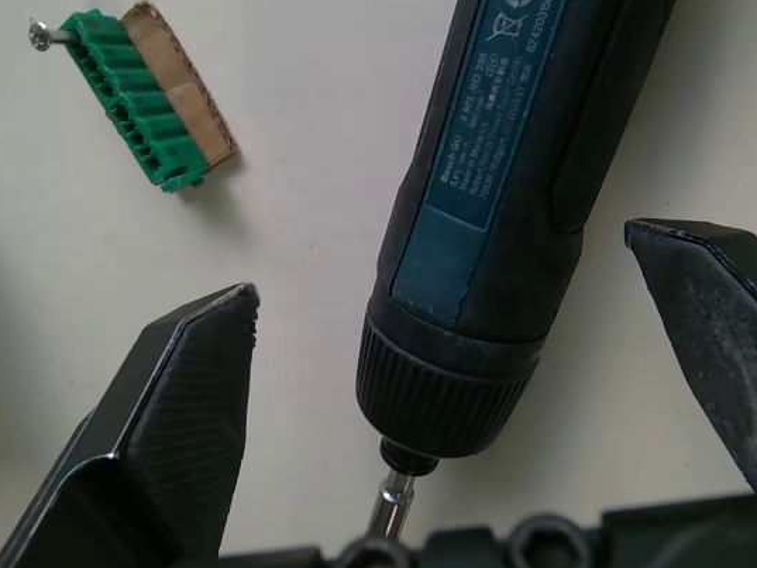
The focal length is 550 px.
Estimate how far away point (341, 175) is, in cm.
12.9
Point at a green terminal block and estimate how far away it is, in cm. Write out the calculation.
Position in the image: (106, 55)
Endpoints: (79, 13), (186, 184)
Size in the image = sqrt((186 - 79)**2 + (184 - 13)**2) = 202 px
Physical size ~ 4.4 cm
Depth = focal length * physical size / size in the image = 550 * 4.4 / 202 = 12.0 cm
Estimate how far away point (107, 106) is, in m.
0.124
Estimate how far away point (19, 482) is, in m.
0.199
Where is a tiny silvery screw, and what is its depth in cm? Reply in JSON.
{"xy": [42, 37], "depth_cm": 12.0}
